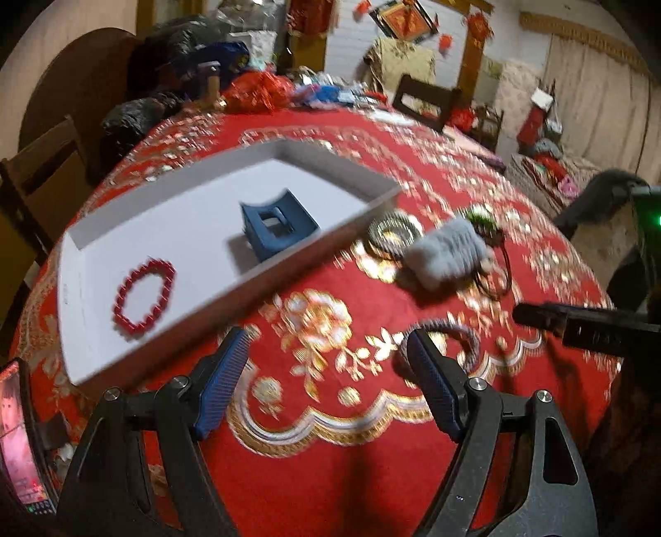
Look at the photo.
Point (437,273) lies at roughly 7.3 inches from the camera.
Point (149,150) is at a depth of 16.1 inches.
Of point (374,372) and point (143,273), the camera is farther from point (143,273).
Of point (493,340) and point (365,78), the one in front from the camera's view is point (493,340).
